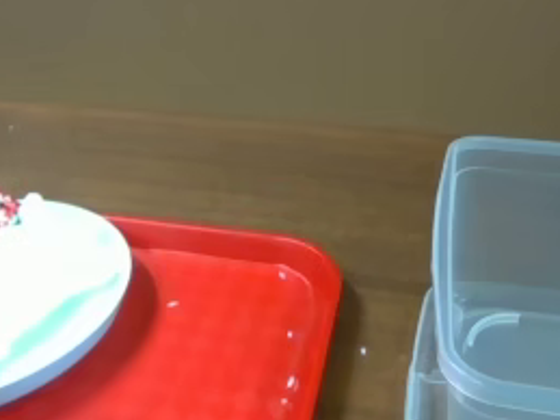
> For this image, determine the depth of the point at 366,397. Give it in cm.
35.5 cm
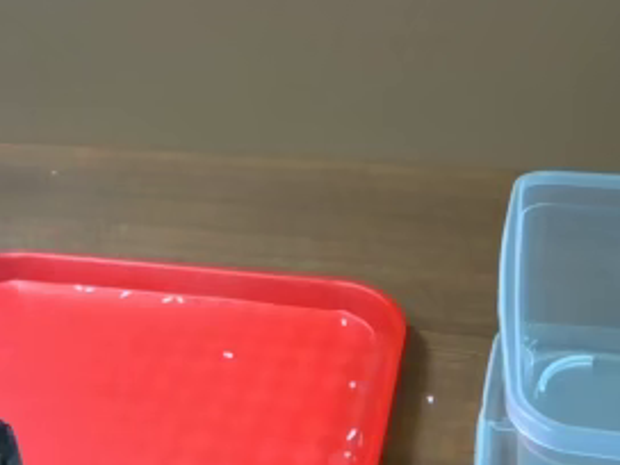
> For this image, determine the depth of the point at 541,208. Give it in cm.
35.9 cm
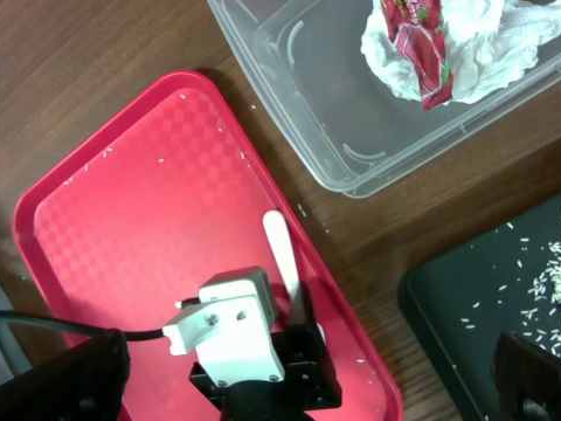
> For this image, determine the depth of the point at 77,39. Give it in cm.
43.8 cm
